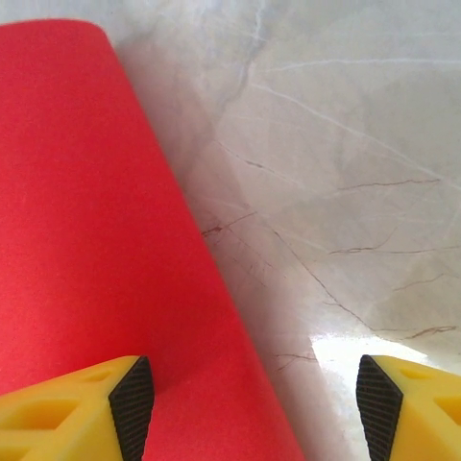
How far is the red sheet at (81,266) beyond where the jaws currently end, along the gripper axis?
around 1.2 cm
Looking at the image, how far left or right of the fingertips is the red sheet at (81,266)?
4.3 cm left
What vertical offset, in the gripper frame, lies between the red sheet at (81,266) and the gripper's approach axis?
2.4 cm up
